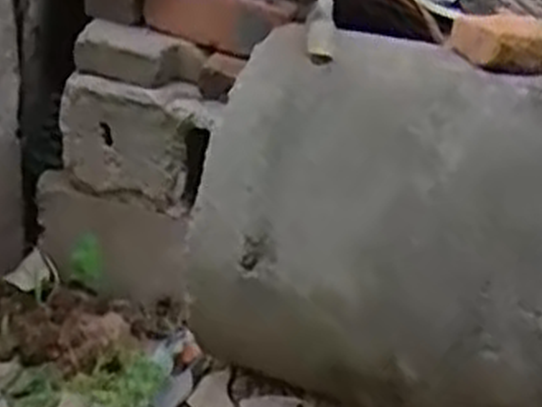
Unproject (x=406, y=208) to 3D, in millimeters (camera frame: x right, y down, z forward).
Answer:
(153, 6, 1113)

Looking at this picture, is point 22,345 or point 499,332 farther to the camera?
point 22,345

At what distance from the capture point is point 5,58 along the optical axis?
1511 mm

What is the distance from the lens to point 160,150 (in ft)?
4.835

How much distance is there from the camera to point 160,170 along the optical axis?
1.497 m

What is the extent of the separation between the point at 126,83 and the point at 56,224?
11.55 inches

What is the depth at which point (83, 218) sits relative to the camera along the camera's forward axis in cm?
157.8

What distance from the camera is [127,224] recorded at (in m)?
1.567

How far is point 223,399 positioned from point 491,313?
47.2cm

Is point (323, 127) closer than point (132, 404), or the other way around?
point (323, 127)

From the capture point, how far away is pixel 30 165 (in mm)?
1623

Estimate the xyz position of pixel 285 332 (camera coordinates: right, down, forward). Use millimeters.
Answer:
(19, 168, 1242)

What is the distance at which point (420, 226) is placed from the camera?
1104 mm

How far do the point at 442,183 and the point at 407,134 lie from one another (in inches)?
3.12

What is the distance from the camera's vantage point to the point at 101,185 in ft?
5.050

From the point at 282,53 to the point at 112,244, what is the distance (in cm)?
52.3

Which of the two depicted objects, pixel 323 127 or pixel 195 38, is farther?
pixel 195 38

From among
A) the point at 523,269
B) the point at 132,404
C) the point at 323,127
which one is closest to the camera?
the point at 523,269

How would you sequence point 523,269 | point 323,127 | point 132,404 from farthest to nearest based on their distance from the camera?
point 132,404 → point 323,127 → point 523,269

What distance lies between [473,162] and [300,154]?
200 millimetres

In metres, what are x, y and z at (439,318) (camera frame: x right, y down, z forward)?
(0.191, 0.133, 1.111)

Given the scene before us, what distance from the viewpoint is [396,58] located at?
124.4 centimetres

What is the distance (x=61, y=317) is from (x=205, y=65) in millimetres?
492
